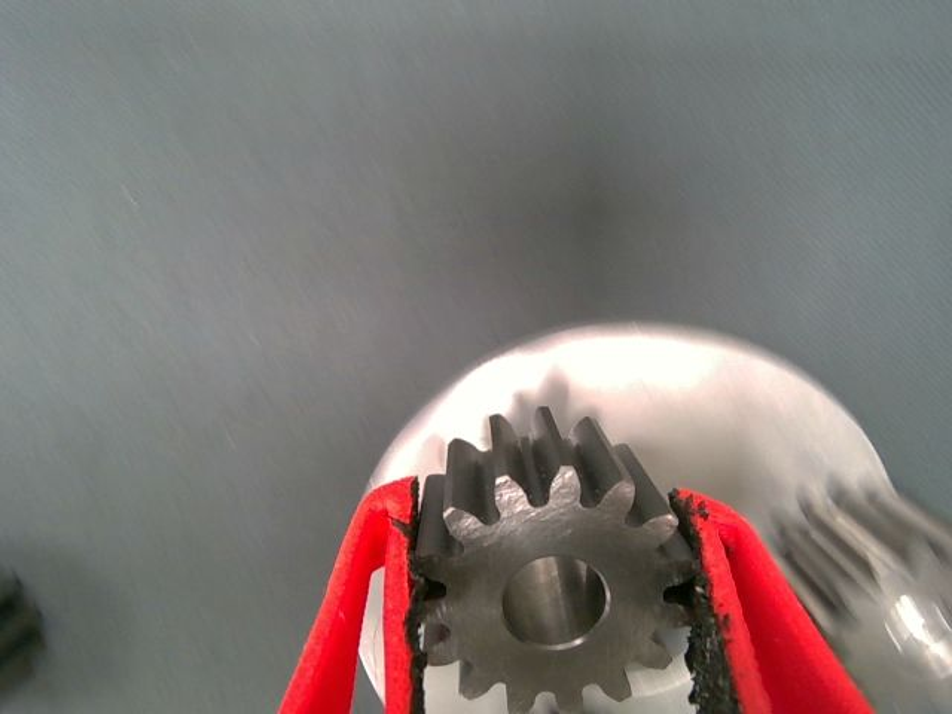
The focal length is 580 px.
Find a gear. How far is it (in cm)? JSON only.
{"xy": [551, 621], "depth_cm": 8.6}
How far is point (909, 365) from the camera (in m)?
0.146
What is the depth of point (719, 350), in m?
0.136
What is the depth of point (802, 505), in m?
0.147
